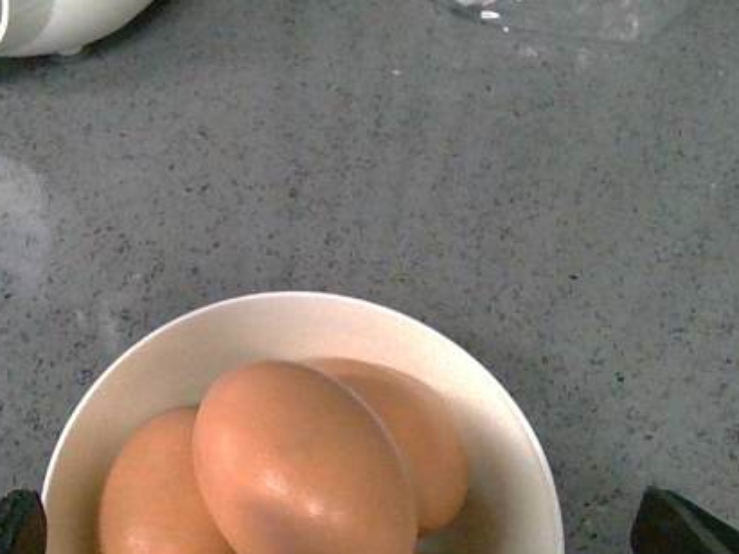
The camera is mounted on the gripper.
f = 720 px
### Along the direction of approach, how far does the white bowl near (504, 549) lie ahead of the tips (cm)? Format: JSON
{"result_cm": 4.7}

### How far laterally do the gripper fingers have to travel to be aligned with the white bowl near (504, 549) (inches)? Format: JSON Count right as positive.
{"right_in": 1.9}

